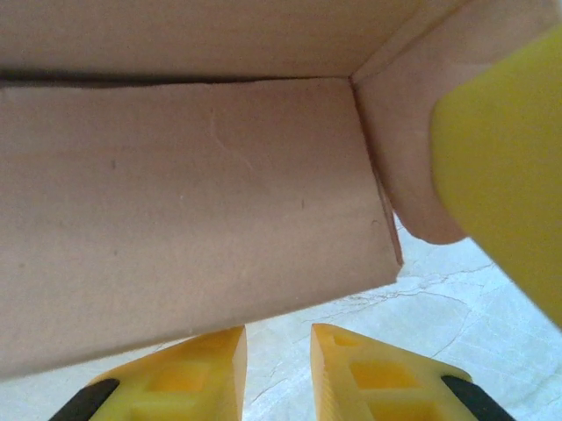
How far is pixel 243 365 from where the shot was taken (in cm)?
8.7

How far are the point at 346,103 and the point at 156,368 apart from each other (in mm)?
62

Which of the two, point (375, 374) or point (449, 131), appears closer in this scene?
point (449, 131)

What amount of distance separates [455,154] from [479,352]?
0.642 ft

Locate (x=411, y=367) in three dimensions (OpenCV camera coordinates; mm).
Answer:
(26, 30, 66)

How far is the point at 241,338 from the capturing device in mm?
82

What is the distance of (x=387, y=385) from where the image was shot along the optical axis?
0.236 feet

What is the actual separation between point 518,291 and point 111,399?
22.7cm

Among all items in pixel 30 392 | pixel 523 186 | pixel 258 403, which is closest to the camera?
pixel 523 186

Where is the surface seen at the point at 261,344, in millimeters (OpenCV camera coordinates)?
(-7, 60, 156)

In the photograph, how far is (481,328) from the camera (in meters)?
0.192

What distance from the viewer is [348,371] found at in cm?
6.6

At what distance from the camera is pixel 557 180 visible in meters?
0.027

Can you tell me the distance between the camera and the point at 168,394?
0.059 m

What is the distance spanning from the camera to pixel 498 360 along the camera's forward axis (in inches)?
7.62

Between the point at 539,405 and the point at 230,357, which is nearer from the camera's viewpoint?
the point at 230,357

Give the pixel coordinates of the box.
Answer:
(194, 202)

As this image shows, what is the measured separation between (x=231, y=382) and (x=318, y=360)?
0.022 m
